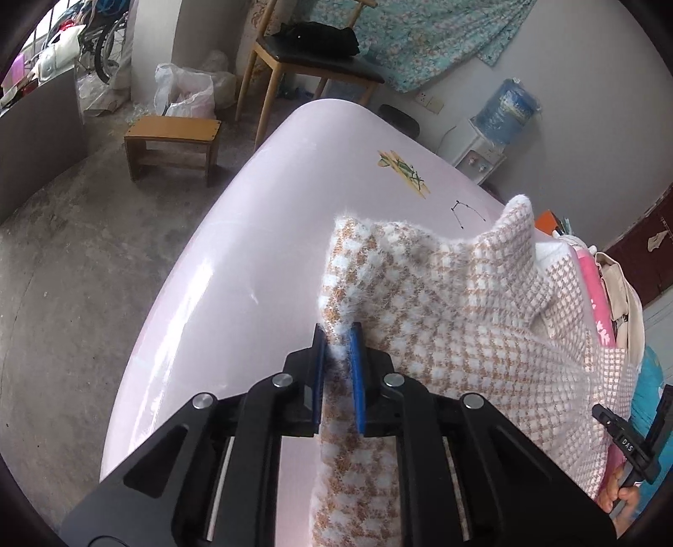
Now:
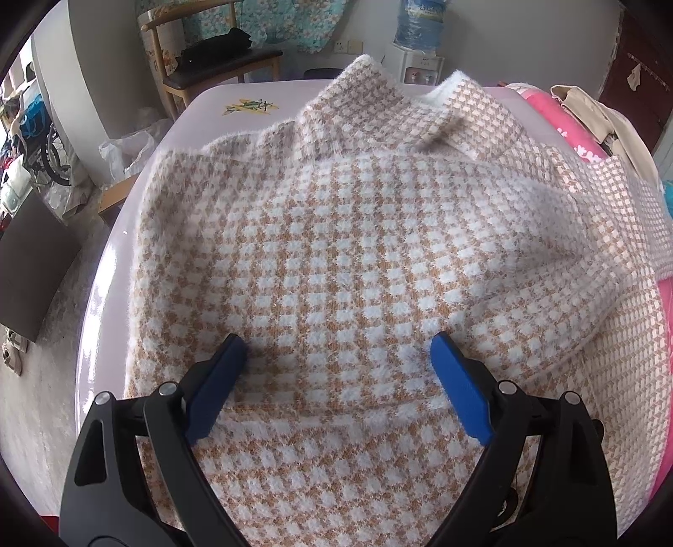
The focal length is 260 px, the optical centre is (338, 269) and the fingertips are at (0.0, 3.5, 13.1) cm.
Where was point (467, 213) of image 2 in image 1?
[555, 395]
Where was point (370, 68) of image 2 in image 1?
[528, 219]
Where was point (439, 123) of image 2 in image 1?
[548, 300]
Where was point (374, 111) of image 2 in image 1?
[518, 268]
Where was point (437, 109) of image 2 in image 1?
[546, 279]
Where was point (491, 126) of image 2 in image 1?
[568, 308]
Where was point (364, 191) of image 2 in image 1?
[520, 372]
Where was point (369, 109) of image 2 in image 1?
[517, 265]
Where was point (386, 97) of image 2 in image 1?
[525, 253]
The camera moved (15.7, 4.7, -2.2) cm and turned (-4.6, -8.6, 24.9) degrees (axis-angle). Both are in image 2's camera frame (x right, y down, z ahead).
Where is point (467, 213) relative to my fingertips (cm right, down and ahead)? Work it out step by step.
Same point in image 1: (555, 395)
Lens distortion: too large to triangulate
Estimated depth ≈ 14.7 cm
Right of the camera ≈ 8.2 cm
Down from the camera ≈ -3.6 cm
Offset = (right, down, depth) - fingertips = (8.2, -3.6, 14.7) - (0.0, 3.5, 13.1) = (8.2, -7.1, 1.6) cm
Would the fingertips close on that exact spot? no
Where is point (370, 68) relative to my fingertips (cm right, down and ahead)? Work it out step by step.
Same point in image 1: (528, 219)
Lens distortion: too large to triangulate
Estimated depth ≈ 20.5 cm
Right of the camera ≈ 3.3 cm
Down from the camera ≈ -20.5 cm
Offset = (right, down, depth) - fingertips = (3.3, -20.5, 20.5) - (0.0, 3.5, 13.1) = (3.3, -24.0, 7.4) cm
Would the fingertips close on that exact spot? no
